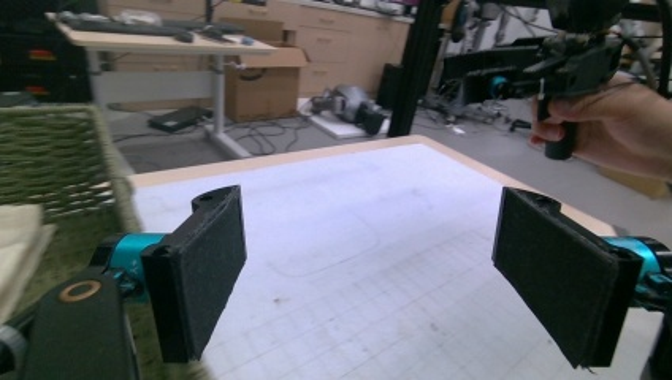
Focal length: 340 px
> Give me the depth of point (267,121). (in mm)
2577 mm
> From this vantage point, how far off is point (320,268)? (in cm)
36.0 cm
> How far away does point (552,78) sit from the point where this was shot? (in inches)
9.6 in
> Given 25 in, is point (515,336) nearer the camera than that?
yes
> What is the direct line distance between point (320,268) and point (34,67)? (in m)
2.591 m
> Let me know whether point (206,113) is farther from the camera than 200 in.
no
